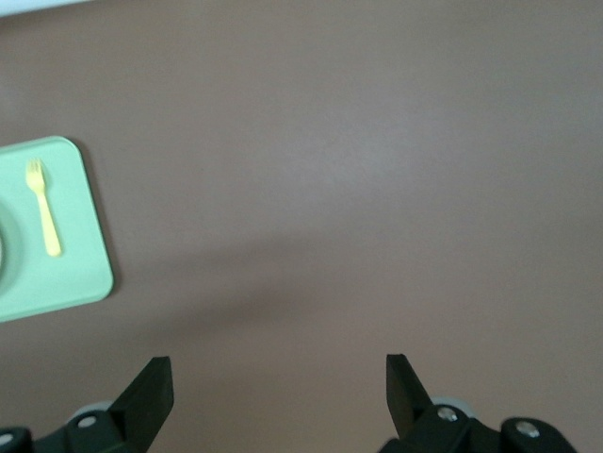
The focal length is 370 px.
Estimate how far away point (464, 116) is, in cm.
57.2
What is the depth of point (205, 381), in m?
0.61
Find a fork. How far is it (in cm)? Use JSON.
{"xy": [43, 209], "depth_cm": 57.9}
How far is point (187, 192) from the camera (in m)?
0.58
